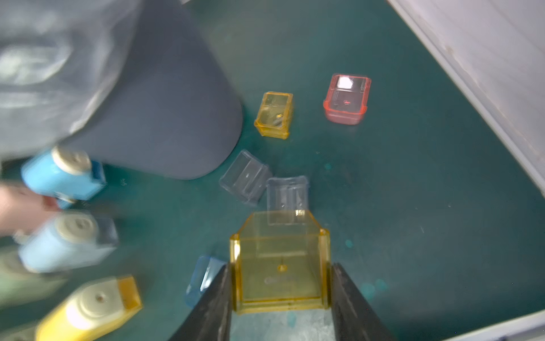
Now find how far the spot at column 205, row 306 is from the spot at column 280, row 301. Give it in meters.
Just about 0.033 meters.
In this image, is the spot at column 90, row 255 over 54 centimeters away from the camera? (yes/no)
No.
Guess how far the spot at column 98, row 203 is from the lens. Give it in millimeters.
It's 367 millimeters away.
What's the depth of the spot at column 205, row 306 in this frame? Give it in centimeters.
Looks like 7.1 centimeters.
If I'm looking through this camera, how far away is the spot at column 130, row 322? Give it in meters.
Maybe 0.289 meters.
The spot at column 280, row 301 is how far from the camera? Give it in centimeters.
8.6 centimeters or so.
